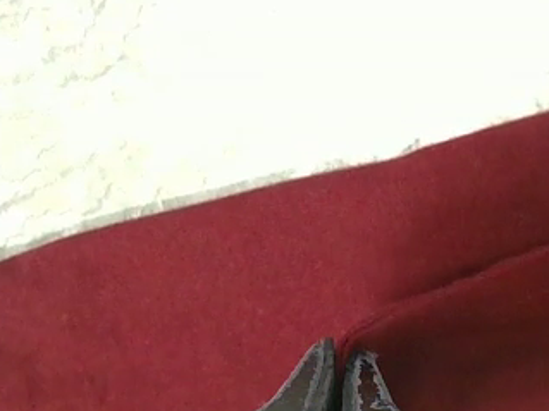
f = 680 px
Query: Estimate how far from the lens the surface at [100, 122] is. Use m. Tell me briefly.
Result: In this image, the depth of the surface at [100, 122] is roughly 0.20 meters.
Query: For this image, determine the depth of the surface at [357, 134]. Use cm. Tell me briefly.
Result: In this image, the depth of the surface at [357, 134] is roughly 17 centimeters.
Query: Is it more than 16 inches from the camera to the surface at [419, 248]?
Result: No.
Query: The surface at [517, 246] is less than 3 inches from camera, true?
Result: No.
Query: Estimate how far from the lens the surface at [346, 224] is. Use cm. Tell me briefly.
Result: The surface at [346, 224] is at a depth of 17 centimeters.
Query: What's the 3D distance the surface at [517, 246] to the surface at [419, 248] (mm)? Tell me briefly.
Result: Between the surface at [517, 246] and the surface at [419, 248], the distance is 23 millimeters.
